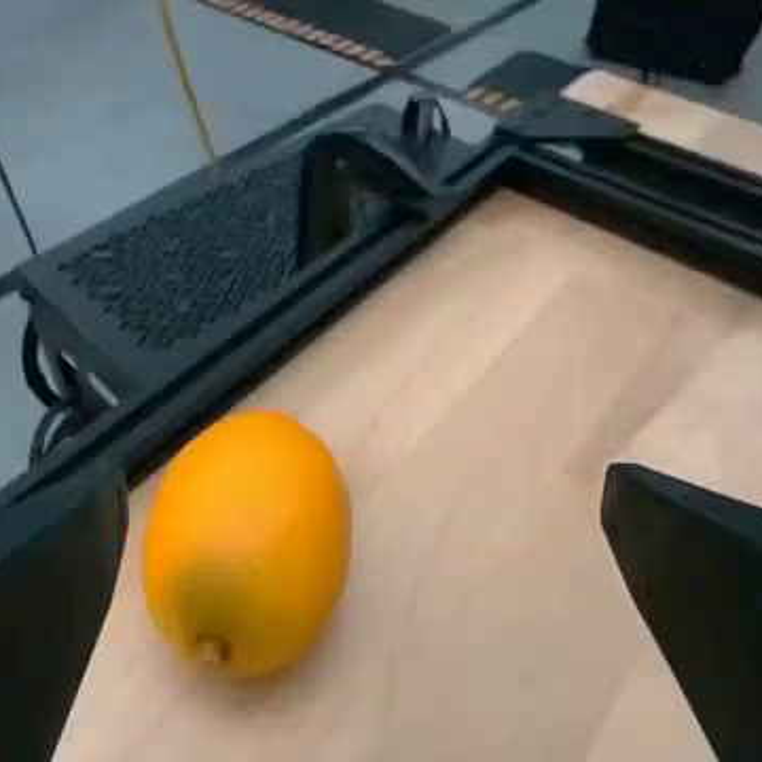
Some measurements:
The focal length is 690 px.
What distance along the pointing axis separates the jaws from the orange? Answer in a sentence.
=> The forward distance from the fingertips along the approach axis to the orange is 0.056 m.
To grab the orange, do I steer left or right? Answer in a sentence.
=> Horizontally, the orange is offset from the gripper to the left.
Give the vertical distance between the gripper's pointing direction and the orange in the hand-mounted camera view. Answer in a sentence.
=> According to the wrist camera, the orange sits relative to the claw's center line at 0.035 m down.
